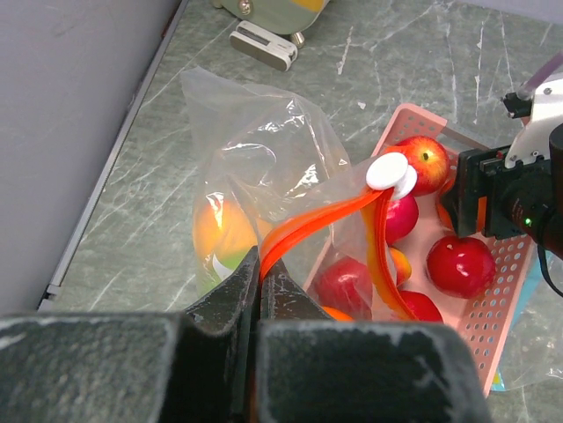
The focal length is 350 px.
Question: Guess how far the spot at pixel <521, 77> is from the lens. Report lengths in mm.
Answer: 568 mm.

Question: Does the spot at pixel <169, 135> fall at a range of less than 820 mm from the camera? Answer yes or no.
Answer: Yes.

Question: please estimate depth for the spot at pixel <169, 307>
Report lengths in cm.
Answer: 42.3 cm.

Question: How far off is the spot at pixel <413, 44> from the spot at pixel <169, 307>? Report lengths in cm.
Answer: 56.0 cm.

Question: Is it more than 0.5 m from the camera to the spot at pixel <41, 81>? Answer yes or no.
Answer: No.

